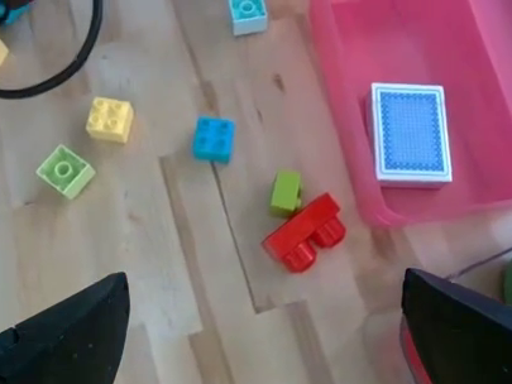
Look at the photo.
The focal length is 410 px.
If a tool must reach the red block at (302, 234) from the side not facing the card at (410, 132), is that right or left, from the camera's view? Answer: left
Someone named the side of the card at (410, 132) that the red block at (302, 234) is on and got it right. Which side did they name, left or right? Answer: left
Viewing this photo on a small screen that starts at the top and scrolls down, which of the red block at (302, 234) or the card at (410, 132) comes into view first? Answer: the card
